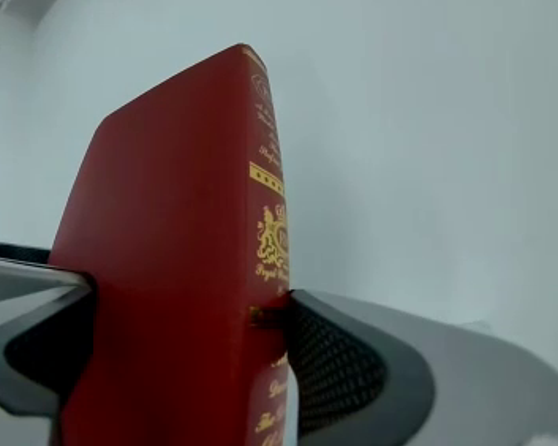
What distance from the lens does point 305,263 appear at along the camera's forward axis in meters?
0.661

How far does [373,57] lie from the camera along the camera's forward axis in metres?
0.510

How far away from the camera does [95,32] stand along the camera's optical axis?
67.1 centimetres

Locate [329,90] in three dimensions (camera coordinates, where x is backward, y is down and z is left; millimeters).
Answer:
(-554, -313, -141)

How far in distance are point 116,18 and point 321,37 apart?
0.912 m

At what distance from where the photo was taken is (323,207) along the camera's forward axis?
2.040 ft

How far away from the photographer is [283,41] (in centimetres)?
54.6

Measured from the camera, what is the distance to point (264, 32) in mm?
548

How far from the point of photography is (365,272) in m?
0.629

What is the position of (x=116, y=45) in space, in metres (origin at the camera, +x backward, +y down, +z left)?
(-0.664, -0.756, 0.637)

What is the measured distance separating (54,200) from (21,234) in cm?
49.2

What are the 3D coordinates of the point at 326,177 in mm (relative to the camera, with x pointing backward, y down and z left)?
(-605, -107, -118)

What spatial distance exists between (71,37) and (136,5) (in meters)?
0.564

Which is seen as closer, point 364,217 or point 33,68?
point 364,217

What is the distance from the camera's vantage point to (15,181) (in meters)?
0.910

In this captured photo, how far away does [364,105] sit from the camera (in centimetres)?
54.4

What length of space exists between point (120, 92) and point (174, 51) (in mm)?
305

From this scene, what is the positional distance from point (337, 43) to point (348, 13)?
3.53 inches

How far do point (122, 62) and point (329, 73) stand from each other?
0.808 m

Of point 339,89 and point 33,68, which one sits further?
point 33,68

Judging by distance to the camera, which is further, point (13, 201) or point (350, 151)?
point (13, 201)
